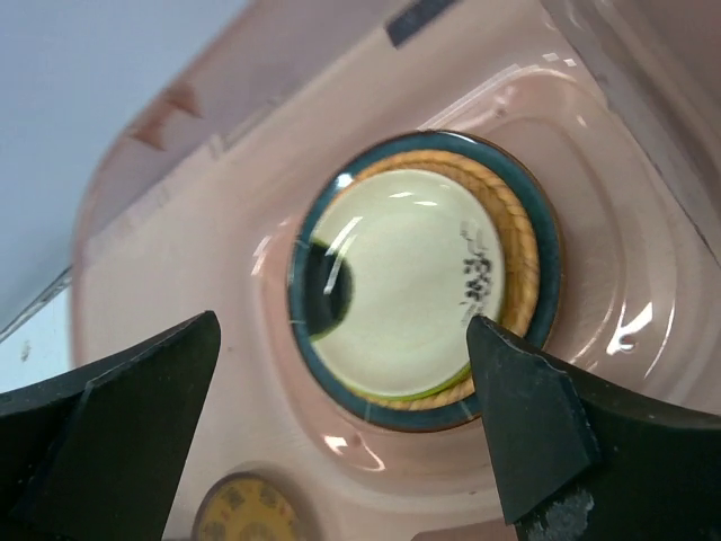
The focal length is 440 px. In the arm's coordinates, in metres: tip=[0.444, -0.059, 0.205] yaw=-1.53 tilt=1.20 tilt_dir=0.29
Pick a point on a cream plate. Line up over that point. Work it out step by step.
Cream plate: at (414, 239)
Where the gripper would land: (501, 356)
Error right in the picture ≈ -0.040 m
Error up in the picture ≈ 0.077 m
Picture right, in the arm's axes = (cos(yaw), sin(yaw)) = (cos(-1.53), sin(-1.53)) = (0.041, -0.999)
Picture up, in the arm's axes = (-sin(yaw), cos(yaw)) = (0.999, 0.041)
Move = error right × picture right + error up × picture up = -0.040 × (0.041, -0.999) + 0.077 × (0.999, 0.041) = (0.075, 0.043) m
Target = tip + move = (0.444, -0.059) + (0.075, 0.043) = (0.519, -0.016) m
Length of the move = √(0.075² + 0.043²) = 0.086 m
Lined up already (within 0.02 m)? 0.086 ≥ 0.02, so no
